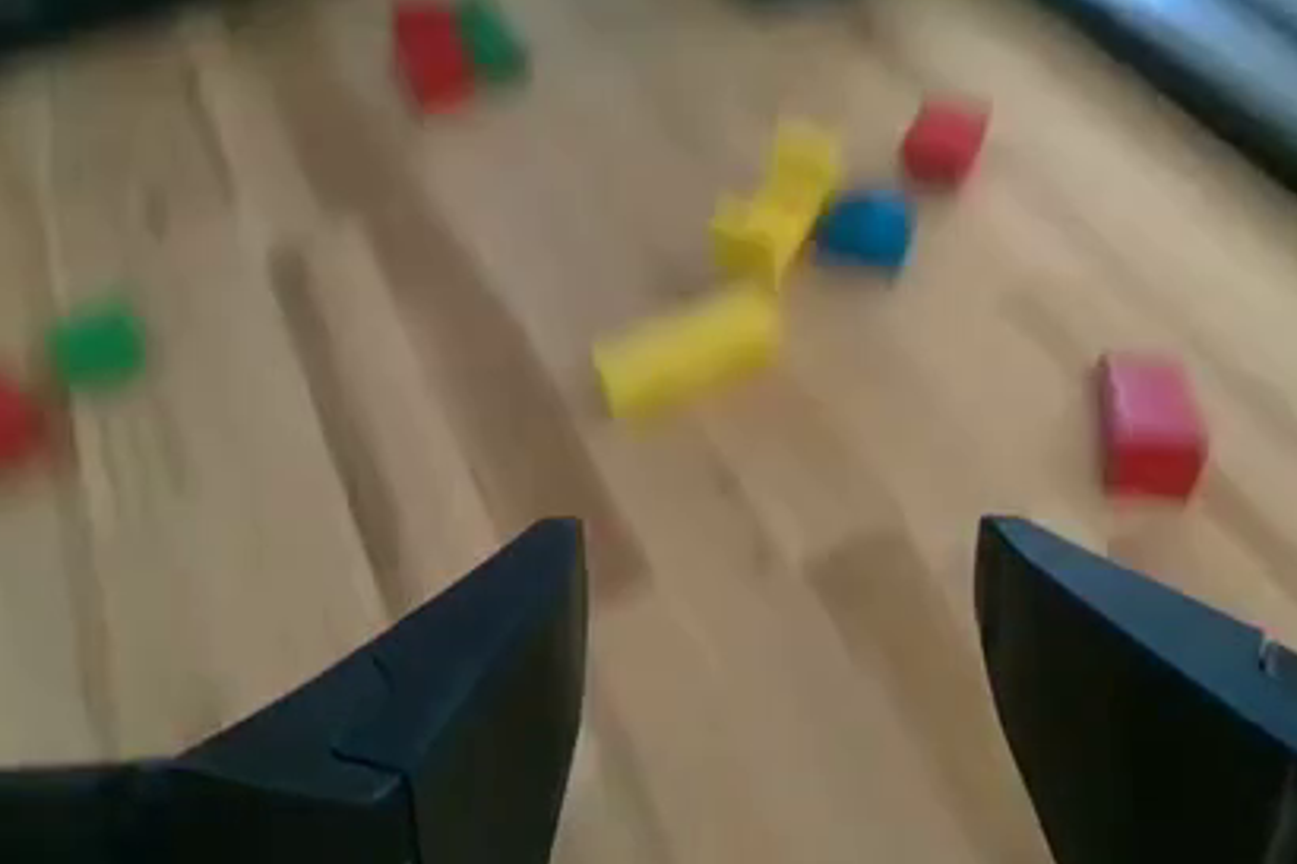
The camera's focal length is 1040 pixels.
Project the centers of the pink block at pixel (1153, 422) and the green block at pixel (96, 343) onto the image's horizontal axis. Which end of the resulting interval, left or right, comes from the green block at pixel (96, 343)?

Left.

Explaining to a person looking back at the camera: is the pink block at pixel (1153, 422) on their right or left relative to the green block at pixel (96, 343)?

Left.

